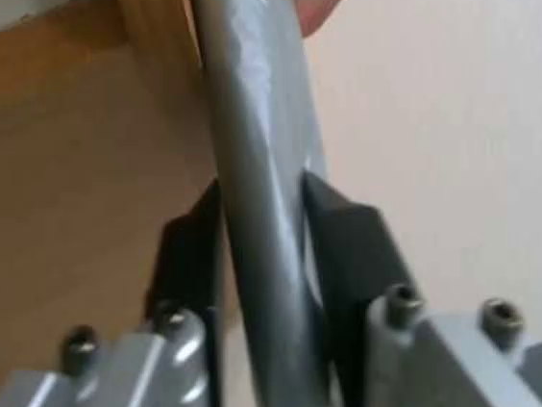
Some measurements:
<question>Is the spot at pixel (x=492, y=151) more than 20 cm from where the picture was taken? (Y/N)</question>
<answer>Y</answer>
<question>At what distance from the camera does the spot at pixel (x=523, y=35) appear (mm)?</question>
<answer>432 mm</answer>
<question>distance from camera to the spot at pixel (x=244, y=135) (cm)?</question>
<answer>10.2 cm</answer>
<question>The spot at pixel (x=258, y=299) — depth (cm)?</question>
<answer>10.5 cm</answer>
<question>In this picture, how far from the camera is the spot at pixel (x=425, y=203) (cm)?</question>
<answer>40.6 cm</answer>
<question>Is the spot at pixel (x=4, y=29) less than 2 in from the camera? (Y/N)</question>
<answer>N</answer>
